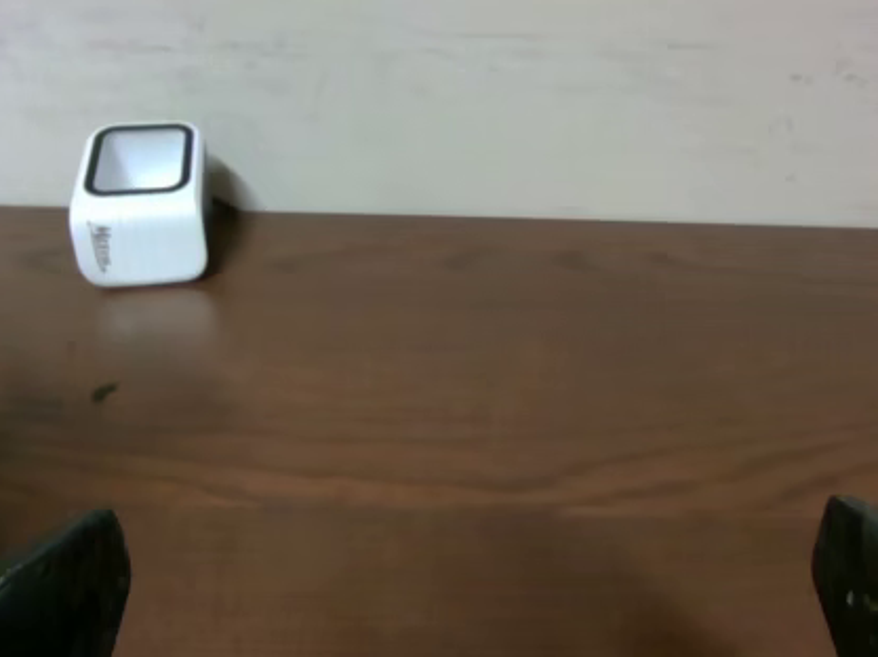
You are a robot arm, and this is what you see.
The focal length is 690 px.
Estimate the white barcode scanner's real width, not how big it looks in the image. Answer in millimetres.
90 mm
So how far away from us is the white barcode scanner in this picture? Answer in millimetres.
471 mm
